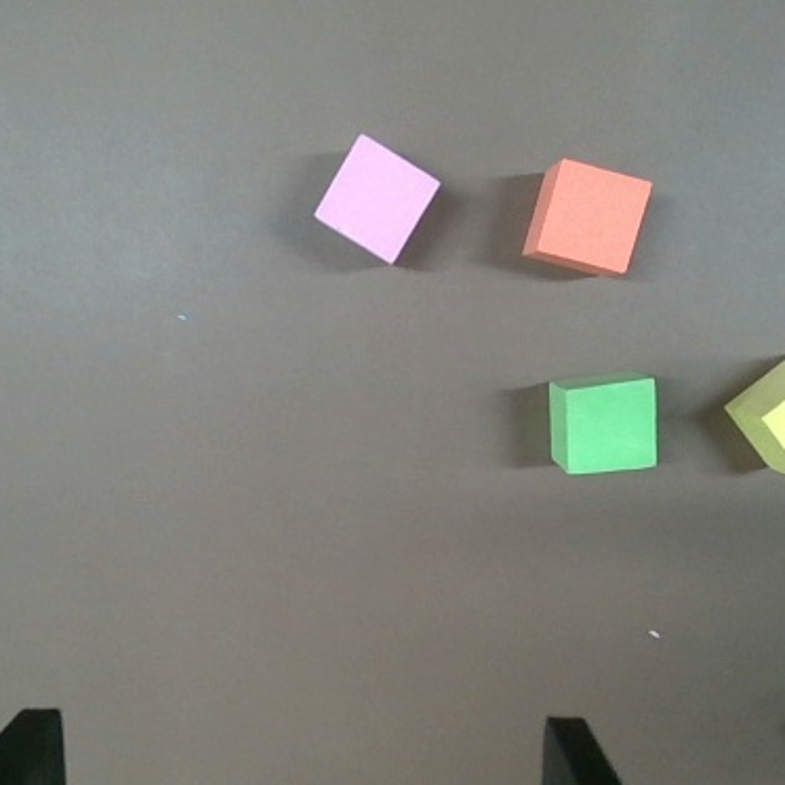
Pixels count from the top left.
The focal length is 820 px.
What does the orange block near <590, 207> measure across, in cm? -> Around 6.6 cm, I'd say.
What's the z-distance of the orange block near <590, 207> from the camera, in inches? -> 20.5 in from the camera.
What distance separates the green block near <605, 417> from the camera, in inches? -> Approximately 21.5 in.
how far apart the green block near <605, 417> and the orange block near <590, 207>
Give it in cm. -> Just about 13.7 cm.
